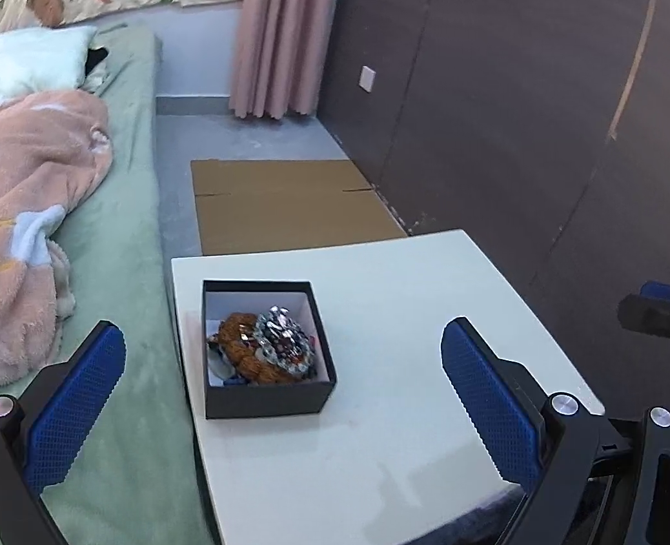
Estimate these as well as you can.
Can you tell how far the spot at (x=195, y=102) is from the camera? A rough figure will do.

Approximately 1691 millimeters.

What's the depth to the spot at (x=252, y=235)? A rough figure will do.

Approximately 1208 millimeters.

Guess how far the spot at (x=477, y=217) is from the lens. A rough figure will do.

Approximately 1067 millimeters.

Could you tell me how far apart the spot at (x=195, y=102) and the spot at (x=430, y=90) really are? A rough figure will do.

Approximately 1143 millimeters.

